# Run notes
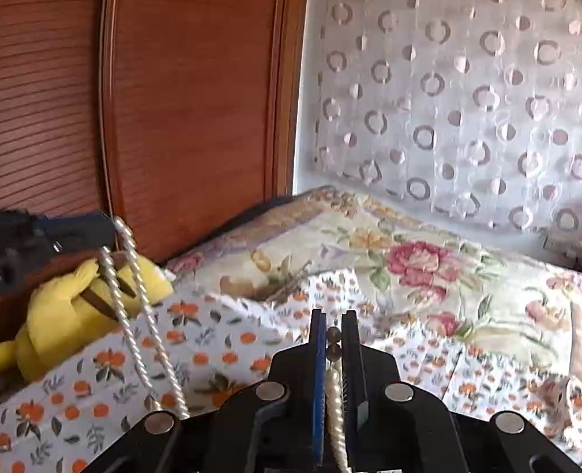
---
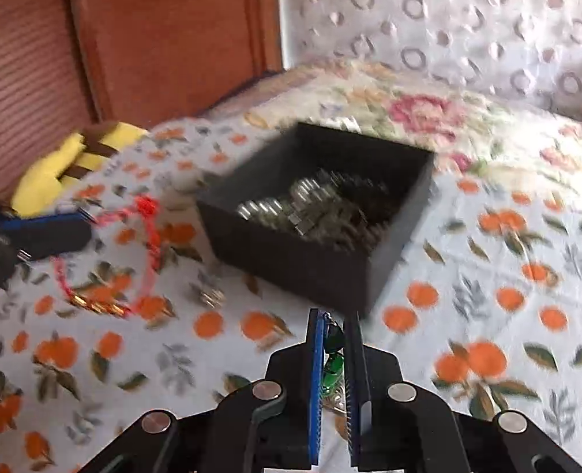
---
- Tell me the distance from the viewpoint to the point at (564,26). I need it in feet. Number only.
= 4
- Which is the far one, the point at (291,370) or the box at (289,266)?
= box at (289,266)
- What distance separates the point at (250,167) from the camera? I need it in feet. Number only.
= 1
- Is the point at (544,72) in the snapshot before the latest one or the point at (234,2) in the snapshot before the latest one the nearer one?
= point at (234,2) in the snapshot before the latest one
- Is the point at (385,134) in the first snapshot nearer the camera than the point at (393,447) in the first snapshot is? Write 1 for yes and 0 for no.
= 0
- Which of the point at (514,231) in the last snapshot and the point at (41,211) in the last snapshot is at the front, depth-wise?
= point at (514,231) in the last snapshot
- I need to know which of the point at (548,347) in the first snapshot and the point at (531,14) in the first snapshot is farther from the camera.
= point at (531,14) in the first snapshot
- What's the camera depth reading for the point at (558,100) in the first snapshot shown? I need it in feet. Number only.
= 5
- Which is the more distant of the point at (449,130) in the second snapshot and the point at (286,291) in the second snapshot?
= point at (449,130) in the second snapshot
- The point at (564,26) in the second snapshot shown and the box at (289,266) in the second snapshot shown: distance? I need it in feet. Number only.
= 7
